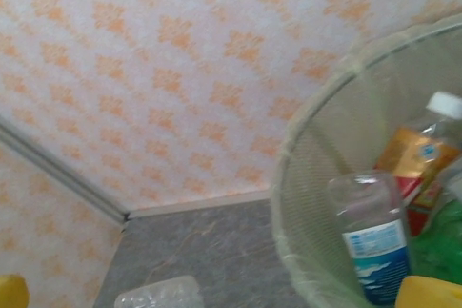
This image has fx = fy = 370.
The photo shows the bottle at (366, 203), relative to the white cap at (447, 104), on the left.
The white cap at (447, 104) is the target; the vertical direction the bottle needs to travel in the image is up.
